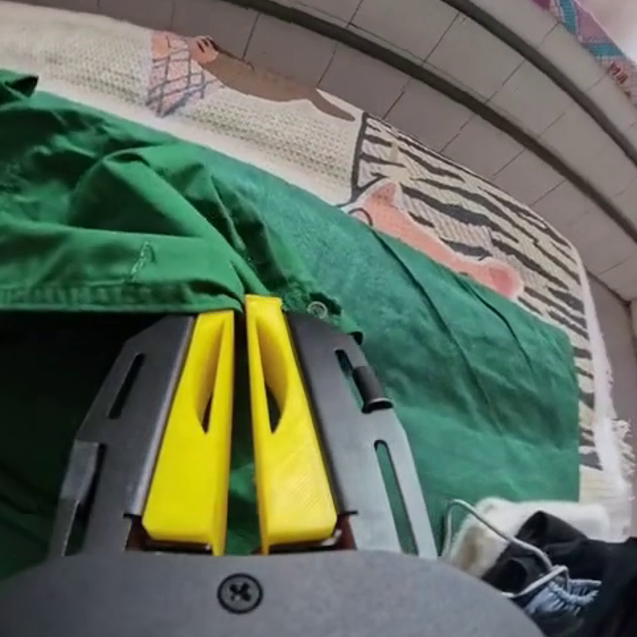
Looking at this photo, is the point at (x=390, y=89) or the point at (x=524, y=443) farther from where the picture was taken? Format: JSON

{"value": "point at (x=390, y=89)"}

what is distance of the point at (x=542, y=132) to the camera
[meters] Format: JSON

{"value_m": 1.246}

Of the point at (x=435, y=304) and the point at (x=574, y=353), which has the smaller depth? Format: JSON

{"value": "point at (x=435, y=304)"}

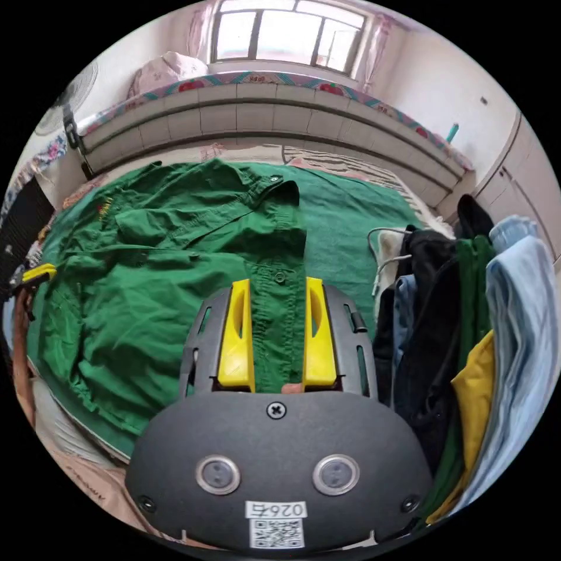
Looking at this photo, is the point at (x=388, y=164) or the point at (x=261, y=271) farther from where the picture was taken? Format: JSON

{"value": "point at (x=388, y=164)"}

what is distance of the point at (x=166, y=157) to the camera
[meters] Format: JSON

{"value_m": 0.593}

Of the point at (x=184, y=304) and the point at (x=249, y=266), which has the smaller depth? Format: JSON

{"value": "point at (x=184, y=304)"}

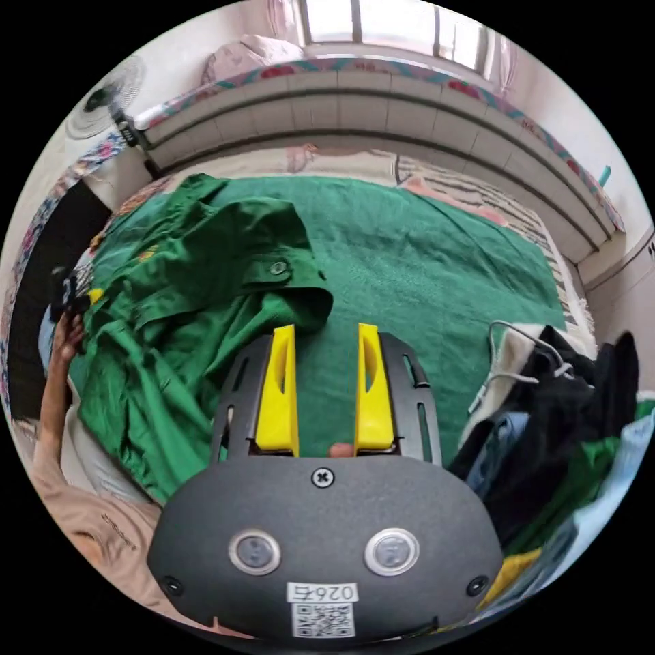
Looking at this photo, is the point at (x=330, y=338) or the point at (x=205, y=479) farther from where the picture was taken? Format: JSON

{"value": "point at (x=330, y=338)"}

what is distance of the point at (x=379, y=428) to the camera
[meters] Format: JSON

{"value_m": 0.065}

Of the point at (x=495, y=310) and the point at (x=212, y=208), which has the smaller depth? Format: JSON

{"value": "point at (x=495, y=310)"}

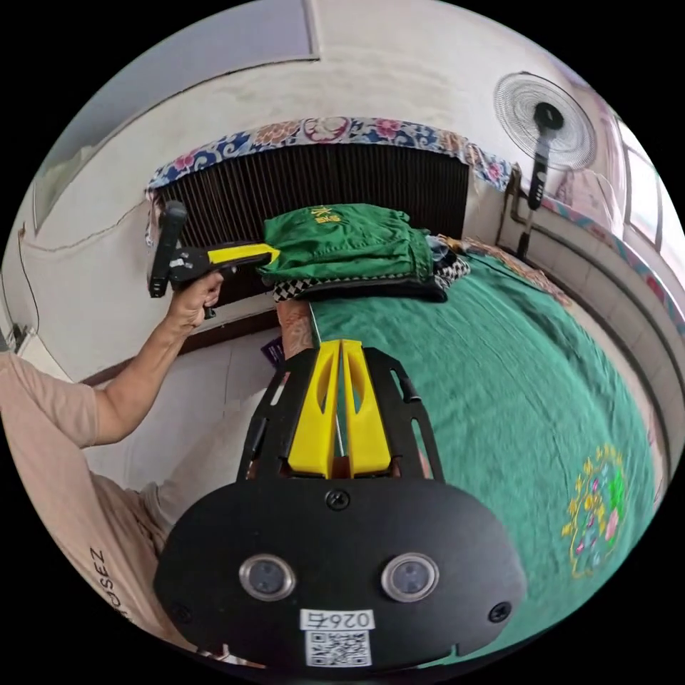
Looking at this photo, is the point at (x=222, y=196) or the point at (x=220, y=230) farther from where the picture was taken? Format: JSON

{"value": "point at (x=220, y=230)"}

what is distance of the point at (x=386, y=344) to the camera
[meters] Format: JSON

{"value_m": 0.455}

